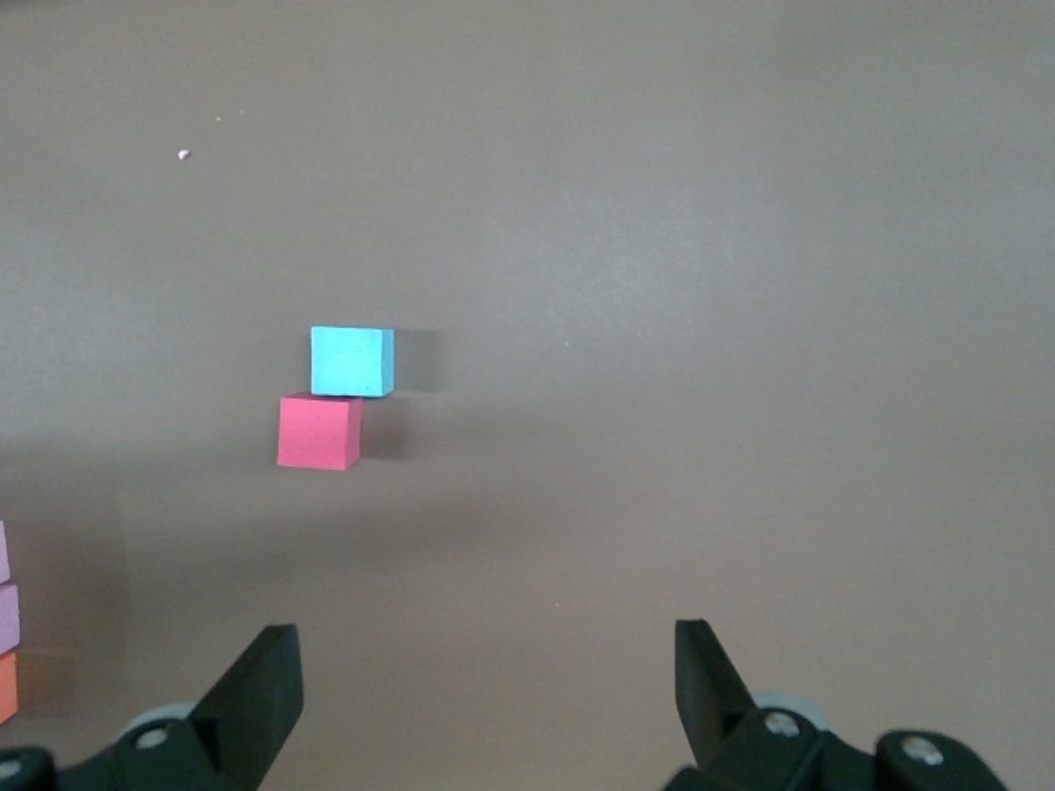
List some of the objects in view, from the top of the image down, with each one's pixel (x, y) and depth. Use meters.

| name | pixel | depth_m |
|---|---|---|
| light blue cube | [345, 361] | 0.546 |
| pink cube | [315, 432] | 0.551 |

